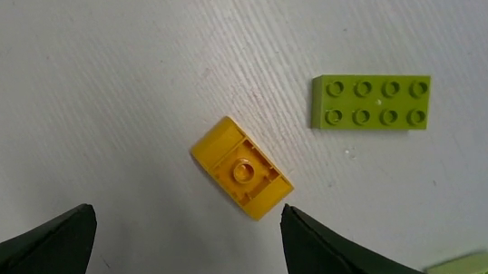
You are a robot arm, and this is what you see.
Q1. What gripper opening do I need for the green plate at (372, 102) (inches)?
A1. 1.2 in

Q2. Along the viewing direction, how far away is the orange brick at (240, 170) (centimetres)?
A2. 21.5 cm

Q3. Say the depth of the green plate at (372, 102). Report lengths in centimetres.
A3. 20.5 cm

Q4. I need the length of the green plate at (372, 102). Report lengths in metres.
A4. 0.066 m

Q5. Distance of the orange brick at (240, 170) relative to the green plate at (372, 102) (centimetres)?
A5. 8.6 cm

